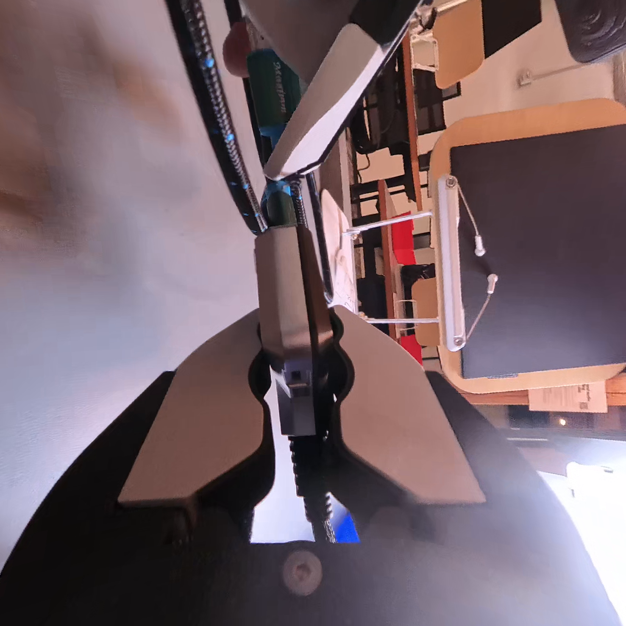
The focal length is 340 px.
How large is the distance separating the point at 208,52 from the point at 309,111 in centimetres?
3.7

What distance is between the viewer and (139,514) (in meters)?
0.058

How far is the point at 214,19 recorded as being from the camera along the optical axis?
251mm

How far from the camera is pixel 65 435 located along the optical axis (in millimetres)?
118

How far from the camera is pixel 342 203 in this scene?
0.589m

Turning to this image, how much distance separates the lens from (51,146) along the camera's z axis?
127 millimetres

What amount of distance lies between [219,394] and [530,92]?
546.4 cm

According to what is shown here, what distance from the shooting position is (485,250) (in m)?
0.426

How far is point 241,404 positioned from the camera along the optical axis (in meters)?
0.081

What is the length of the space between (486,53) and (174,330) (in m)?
2.208

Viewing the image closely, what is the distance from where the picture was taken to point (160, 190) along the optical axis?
0.587ft

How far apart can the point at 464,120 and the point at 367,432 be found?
46.5cm

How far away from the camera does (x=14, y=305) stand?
0.108 m

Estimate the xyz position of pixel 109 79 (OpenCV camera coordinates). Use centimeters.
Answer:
(-9.1, -10.3, 15.6)

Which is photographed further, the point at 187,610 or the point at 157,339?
the point at 157,339

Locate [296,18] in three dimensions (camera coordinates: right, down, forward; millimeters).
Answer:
(-6, -96, 118)

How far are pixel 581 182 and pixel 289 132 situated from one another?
45.3 cm

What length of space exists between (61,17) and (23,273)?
0.104 metres

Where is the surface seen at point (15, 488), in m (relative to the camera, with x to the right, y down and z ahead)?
(-0.095, 0.056, 0.102)

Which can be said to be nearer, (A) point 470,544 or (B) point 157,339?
(A) point 470,544
